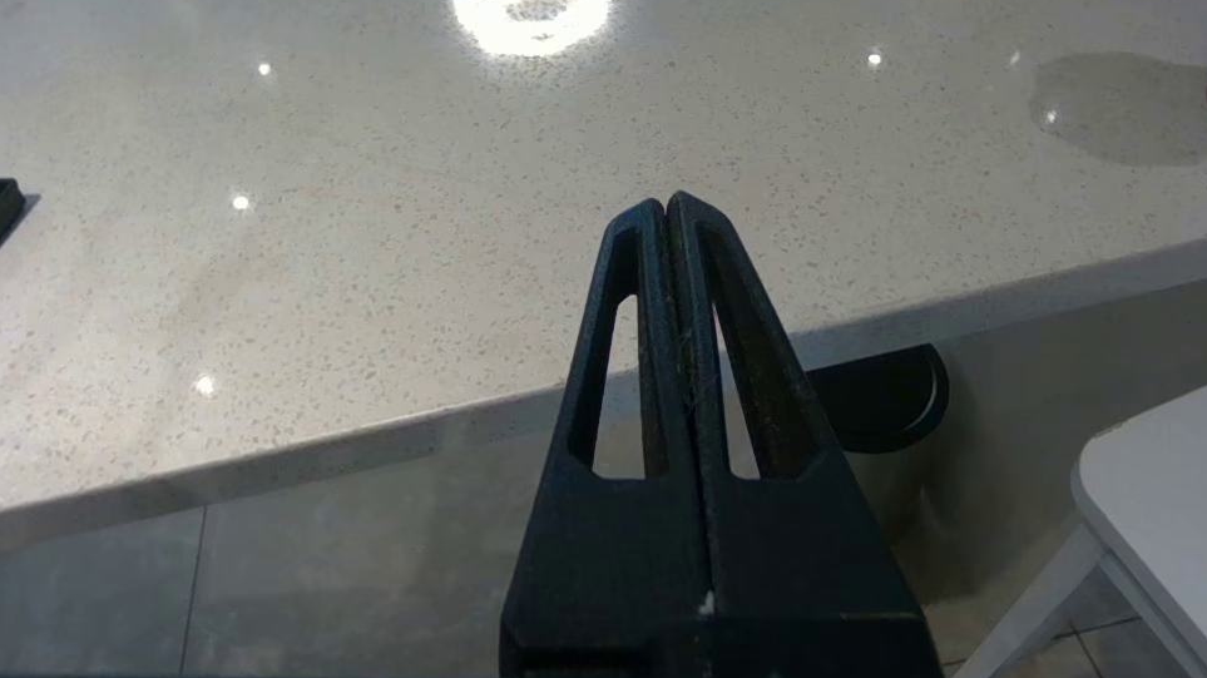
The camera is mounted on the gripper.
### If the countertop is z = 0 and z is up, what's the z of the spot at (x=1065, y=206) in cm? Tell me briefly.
Its height is 0.0cm.

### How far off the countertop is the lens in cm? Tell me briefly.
It's 30.5cm up.

